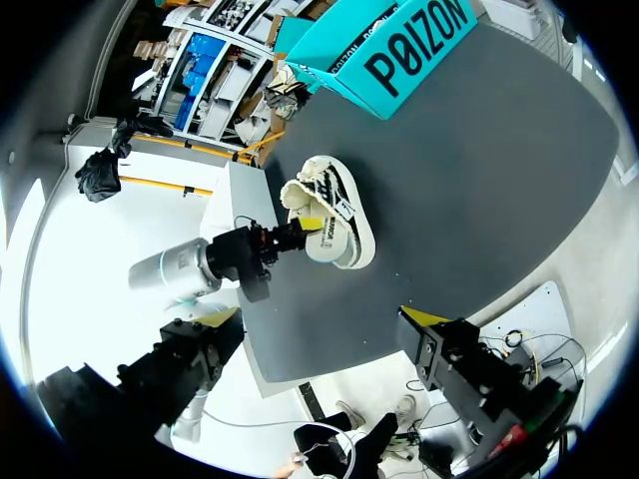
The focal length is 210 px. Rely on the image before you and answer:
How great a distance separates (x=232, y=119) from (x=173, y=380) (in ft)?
9.687

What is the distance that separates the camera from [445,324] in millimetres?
76

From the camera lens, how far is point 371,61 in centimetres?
24.2

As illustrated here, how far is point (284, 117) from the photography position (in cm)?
178.7

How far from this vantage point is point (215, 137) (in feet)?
6.634

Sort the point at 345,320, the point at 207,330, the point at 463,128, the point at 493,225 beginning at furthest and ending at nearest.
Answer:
the point at 345,320 > the point at 463,128 > the point at 493,225 > the point at 207,330

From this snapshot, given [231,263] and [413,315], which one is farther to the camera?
[231,263]

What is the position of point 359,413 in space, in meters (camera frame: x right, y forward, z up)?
(0.286, 1.132, -1.303)

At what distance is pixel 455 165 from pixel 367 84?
0.645 feet

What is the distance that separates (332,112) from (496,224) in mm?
456

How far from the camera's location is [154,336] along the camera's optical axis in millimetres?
954

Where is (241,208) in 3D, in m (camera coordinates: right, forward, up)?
(-0.216, 0.536, 0.081)

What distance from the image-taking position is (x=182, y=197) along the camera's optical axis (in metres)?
1.691

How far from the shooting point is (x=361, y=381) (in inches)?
46.32

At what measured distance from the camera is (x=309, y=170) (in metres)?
0.387

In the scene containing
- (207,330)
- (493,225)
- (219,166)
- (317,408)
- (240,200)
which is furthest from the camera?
(219,166)

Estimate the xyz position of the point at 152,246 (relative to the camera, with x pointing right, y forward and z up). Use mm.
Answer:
(-1375, 1303, -73)

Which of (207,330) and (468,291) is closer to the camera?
(207,330)

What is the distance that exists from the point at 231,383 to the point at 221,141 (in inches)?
99.31

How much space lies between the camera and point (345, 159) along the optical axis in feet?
1.421

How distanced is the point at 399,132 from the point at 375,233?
0.650ft

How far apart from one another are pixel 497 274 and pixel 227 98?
2.389m

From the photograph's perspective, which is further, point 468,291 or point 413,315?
point 468,291
